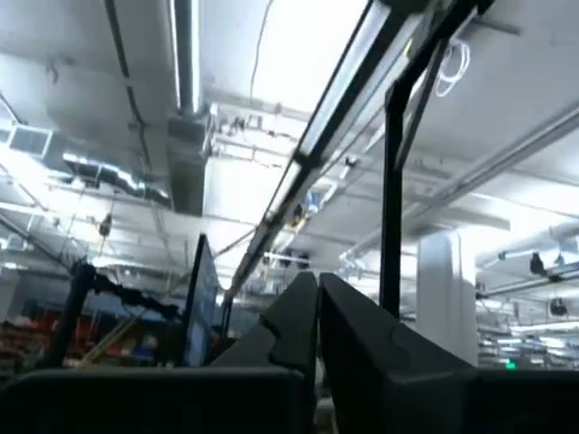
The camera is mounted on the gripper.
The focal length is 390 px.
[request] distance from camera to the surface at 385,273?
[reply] Approx. 0.76 meters.
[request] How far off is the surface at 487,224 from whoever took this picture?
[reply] Approx. 2.78 meters.
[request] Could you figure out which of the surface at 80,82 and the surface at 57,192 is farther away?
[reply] The surface at 57,192.
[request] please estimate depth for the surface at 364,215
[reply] Approx. 2.89 meters.
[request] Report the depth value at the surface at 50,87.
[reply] Approx. 2.10 meters.
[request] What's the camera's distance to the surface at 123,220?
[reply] Approx. 3.43 meters.
